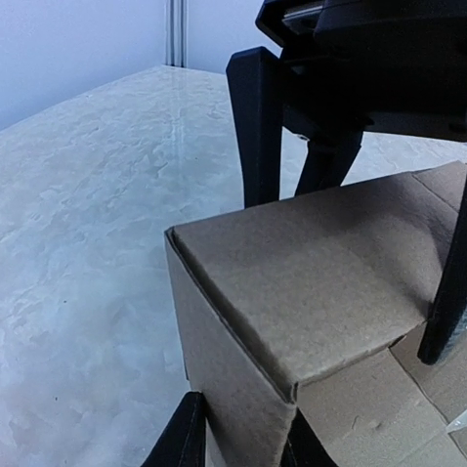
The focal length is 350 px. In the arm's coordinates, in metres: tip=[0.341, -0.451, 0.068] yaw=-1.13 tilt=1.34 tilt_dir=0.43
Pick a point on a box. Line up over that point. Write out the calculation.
Box: at (227, 360)
Where the gripper would land: (235, 403)
Gap right in the picture ≈ -0.003 m
Gap up in the picture ≈ -0.002 m
Picture right, in the arm's axes = (cos(yaw), sin(yaw)) = (cos(-1.13), sin(-1.13)) = (0.427, -0.904)
Picture up, in the arm's axes = (-sin(yaw), cos(yaw)) = (0.904, 0.427)
Move = gap right * picture right + gap up * picture up = -0.003 * (0.427, -0.904) + (-0.002) * (0.904, 0.427) = (-0.003, 0.002) m
New position = tip + move = (0.341, -0.451) + (-0.003, 0.002) = (0.338, -0.449) m
Distance to move = sqrt((-0.003)^2 + 0.002^2) = 0.004 m
Lined up before moving (within 0.02 m)? 0.004 < 0.02, so yes
